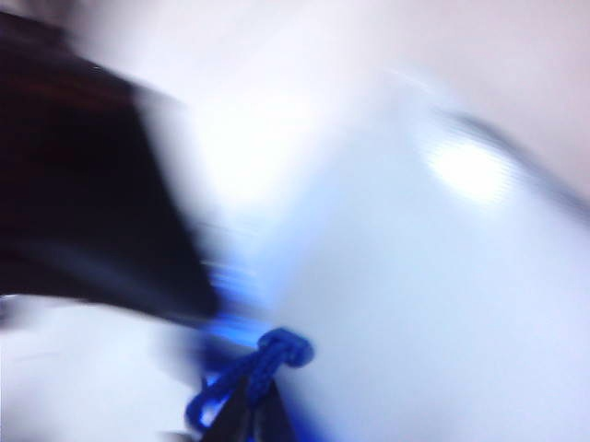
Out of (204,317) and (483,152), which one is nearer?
(204,317)

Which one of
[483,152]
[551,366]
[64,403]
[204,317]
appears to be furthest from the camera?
[64,403]

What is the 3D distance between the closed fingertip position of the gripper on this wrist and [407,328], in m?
0.248

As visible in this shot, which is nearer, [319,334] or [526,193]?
[526,193]

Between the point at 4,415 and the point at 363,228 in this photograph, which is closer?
the point at 363,228

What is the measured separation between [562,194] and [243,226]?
257mm

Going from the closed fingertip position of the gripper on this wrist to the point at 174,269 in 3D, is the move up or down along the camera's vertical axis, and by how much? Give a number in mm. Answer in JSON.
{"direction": "up", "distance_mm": 20}

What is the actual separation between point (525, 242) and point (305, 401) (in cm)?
20.8

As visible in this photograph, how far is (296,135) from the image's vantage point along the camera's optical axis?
1.277 ft

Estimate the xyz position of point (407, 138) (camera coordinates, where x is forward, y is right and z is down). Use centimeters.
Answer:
(34.9, 9.0, -6.8)

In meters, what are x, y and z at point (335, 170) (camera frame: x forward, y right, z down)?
(0.368, 0.031, -0.043)

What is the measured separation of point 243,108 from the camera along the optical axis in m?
0.418

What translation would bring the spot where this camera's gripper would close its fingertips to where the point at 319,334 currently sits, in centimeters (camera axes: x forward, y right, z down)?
(24.9, 2.5, 5.8)

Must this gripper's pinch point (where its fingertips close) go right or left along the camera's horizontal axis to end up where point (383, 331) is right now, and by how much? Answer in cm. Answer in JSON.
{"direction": "right", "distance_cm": 7.4}

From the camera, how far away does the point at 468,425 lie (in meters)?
0.296

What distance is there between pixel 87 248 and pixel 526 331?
0.283 meters

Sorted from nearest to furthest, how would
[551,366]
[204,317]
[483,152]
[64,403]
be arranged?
[204,317] → [551,366] → [483,152] → [64,403]

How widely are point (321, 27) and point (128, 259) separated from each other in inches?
13.24

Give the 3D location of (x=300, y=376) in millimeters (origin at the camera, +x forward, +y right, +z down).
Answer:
(344, 1, 128)

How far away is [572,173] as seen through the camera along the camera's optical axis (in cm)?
30.0

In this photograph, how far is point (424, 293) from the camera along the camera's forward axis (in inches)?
12.66

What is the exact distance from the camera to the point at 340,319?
34.1cm

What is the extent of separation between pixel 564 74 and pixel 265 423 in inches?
13.54

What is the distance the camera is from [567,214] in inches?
11.68

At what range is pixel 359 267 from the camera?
343 mm

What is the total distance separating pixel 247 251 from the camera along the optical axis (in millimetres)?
384

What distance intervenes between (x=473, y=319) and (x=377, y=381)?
8.6 cm
